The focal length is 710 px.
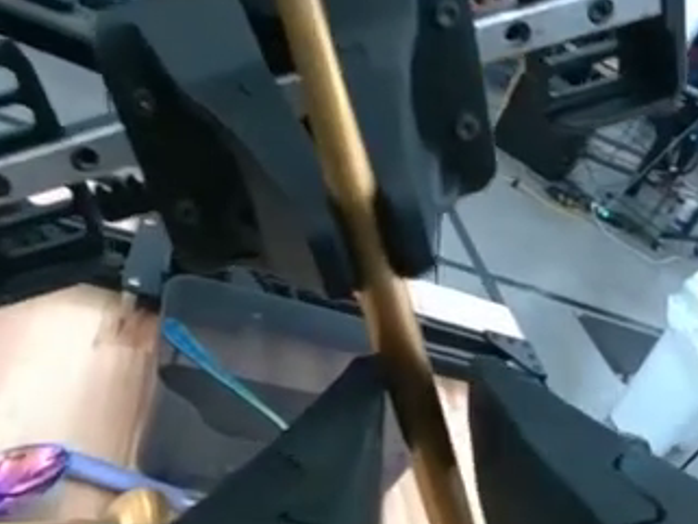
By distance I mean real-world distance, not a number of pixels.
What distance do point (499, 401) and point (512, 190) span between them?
465.4 cm

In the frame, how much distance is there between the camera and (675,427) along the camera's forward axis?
2366mm

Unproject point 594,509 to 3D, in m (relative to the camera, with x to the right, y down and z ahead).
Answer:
(0.023, 0.024, 0.066)

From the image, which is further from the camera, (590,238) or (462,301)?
(590,238)

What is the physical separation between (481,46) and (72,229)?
0.376 feet

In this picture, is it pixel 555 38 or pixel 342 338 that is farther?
pixel 342 338

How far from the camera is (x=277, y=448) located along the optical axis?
2.90 inches

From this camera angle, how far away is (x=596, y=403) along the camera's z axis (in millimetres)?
2666

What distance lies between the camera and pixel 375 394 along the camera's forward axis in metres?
0.09

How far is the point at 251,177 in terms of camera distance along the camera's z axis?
124mm

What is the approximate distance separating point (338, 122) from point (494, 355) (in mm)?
698

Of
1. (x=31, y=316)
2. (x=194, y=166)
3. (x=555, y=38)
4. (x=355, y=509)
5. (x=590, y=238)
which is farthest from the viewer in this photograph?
(x=590, y=238)

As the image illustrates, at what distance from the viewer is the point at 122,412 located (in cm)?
51.3

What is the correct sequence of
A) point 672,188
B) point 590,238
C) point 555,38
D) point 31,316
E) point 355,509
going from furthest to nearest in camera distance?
point 672,188 → point 590,238 → point 31,316 → point 555,38 → point 355,509

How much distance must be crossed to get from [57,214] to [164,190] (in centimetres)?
4.1

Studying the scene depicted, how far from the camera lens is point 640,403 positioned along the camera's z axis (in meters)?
2.50

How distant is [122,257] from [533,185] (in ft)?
14.84

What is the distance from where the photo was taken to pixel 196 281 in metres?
0.57

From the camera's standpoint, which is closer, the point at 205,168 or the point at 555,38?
the point at 205,168

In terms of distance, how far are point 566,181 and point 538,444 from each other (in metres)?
5.35

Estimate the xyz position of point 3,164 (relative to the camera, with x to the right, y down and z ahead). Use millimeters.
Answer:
(-79, -22, 163)

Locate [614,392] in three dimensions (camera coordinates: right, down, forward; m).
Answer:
(1.069, 0.525, 2.803)

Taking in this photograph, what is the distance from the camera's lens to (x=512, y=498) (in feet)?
0.29
